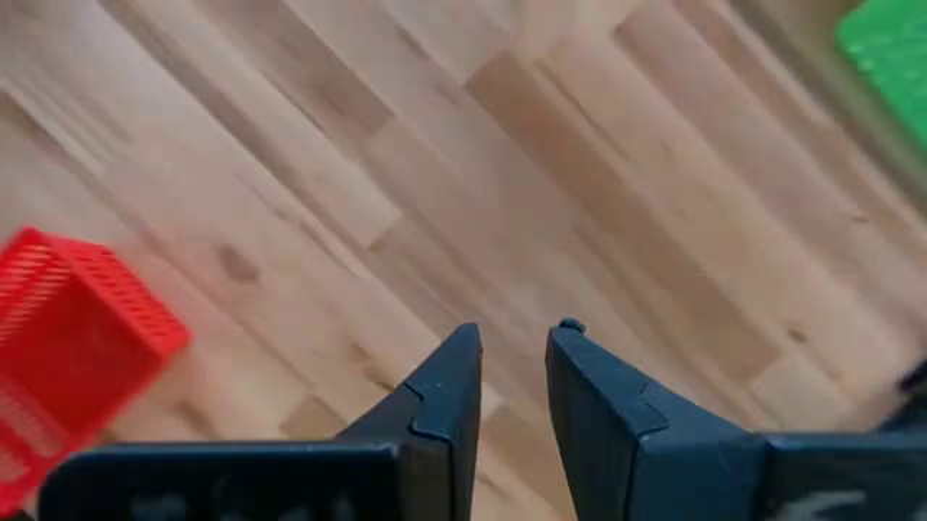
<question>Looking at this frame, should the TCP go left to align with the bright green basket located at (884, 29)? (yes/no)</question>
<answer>No</answer>
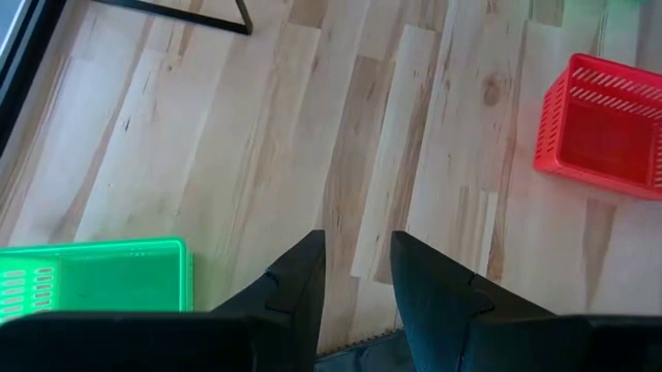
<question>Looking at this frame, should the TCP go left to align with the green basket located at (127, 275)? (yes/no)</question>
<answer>Yes</answer>
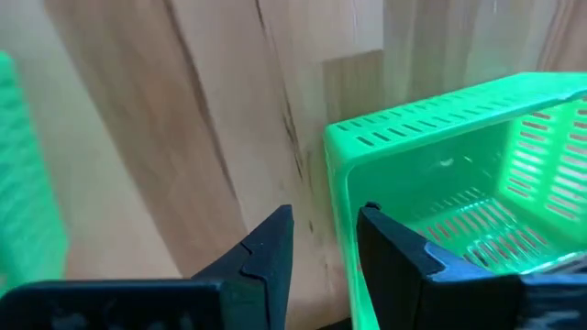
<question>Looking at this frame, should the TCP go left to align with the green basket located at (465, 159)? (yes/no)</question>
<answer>No</answer>
